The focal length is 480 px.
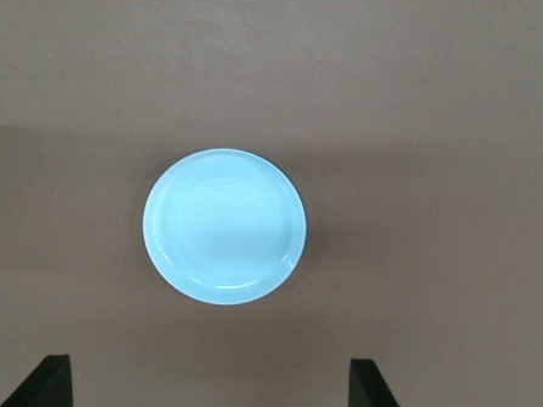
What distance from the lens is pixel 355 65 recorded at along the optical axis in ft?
1.686

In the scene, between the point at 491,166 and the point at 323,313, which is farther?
the point at 323,313

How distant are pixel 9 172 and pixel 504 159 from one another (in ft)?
1.858

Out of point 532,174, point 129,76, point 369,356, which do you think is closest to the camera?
point 129,76

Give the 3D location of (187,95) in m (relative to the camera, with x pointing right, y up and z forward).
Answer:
(-0.093, 0.119, 0.518)

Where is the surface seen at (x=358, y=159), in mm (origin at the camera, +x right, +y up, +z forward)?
(98, 50, 538)

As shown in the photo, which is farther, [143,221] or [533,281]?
[533,281]

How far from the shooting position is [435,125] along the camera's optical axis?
20.91 inches

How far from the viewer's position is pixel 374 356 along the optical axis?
1.954ft

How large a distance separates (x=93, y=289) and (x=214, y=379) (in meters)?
0.190

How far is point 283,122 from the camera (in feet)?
1.730

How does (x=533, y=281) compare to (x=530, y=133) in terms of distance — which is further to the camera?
(x=533, y=281)

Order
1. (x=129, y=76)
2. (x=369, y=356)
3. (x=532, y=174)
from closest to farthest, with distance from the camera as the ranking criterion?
(x=129, y=76) < (x=532, y=174) < (x=369, y=356)

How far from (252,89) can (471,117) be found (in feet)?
0.797

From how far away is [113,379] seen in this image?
59.7 centimetres

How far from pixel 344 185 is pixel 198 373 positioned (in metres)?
0.299

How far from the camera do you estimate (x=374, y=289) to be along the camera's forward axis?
57.5cm

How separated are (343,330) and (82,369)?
33.4cm

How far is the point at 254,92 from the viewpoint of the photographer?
0.519 metres

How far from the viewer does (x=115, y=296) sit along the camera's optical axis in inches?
22.50

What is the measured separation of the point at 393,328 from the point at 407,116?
0.837 ft

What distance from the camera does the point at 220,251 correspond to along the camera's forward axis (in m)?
0.558

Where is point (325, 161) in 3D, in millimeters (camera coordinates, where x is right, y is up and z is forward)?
(61, 47, 539)
